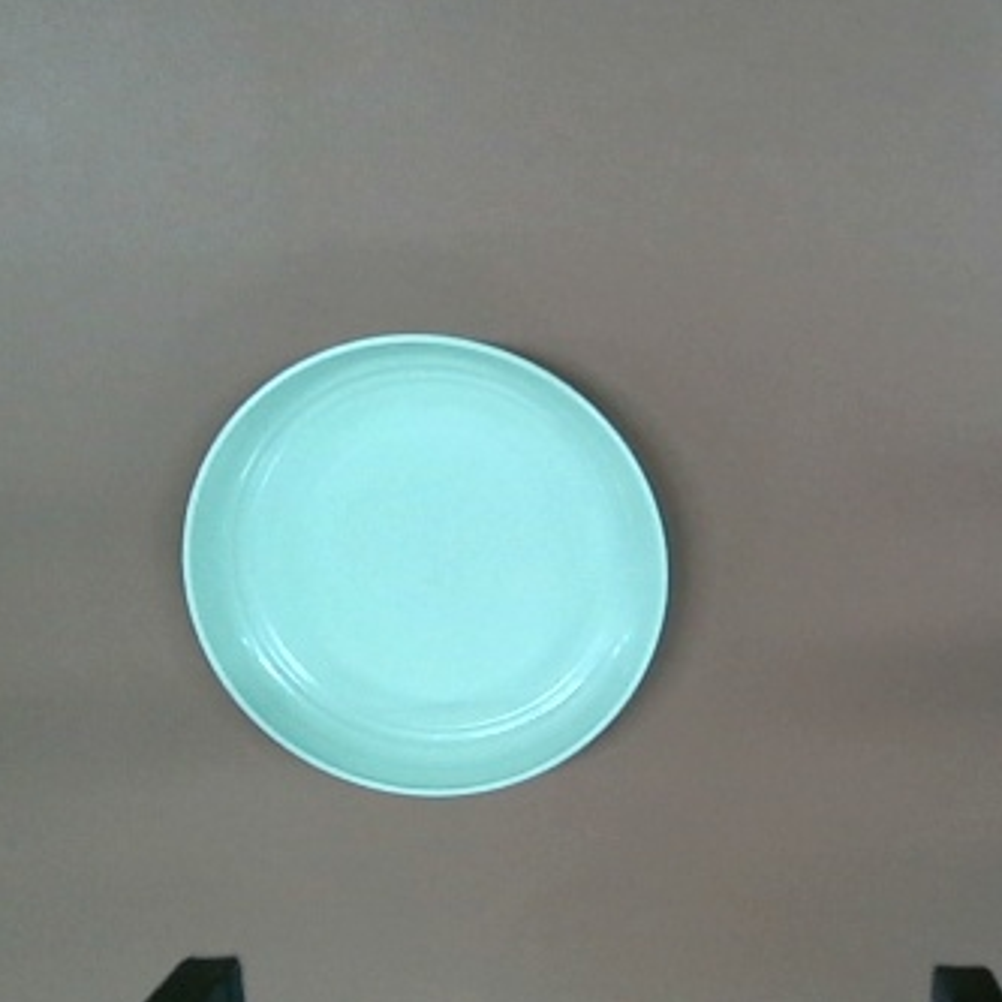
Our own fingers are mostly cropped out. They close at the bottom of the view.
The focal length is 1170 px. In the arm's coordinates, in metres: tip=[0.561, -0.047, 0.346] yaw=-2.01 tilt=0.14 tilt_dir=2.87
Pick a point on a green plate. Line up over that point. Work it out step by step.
Green plate: at (425, 567)
Where the gripper would land: (621, 512)
Offset right in the picture: about -0.086 m
Offset up in the picture: about -0.025 m
Picture right, in the arm's axes = (cos(yaw), sin(yaw)) = (cos(-2.01), sin(-2.01)) = (-0.425, -0.905)
Picture up, in the arm's axes = (-sin(yaw), cos(yaw)) = (0.905, -0.425)
Move = offset right * picture right + offset up * picture up = -0.086 * (-0.425, -0.905) + (-0.025) * (0.905, -0.425) = (0.014, 0.088) m
New position = tip + move = (0.561, -0.047) + (0.014, 0.088) = (0.575, 0.041) m
Distance to move = sqrt(0.014^2 + 0.088^2) = 0.089 m
Lined up to begin with (within 0.02 m)? 0.089 >= 0.02, so no
